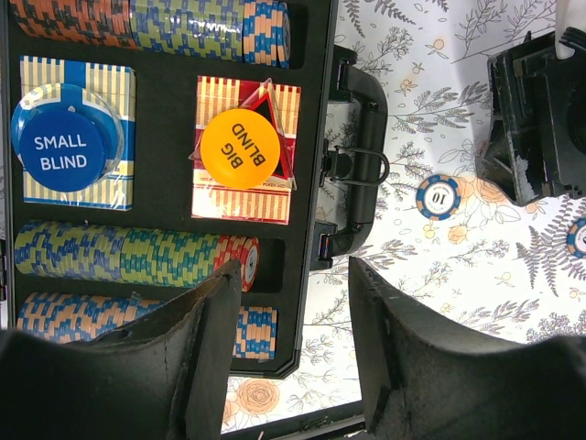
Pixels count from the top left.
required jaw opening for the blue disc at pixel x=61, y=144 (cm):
5
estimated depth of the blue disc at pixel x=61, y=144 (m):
0.21
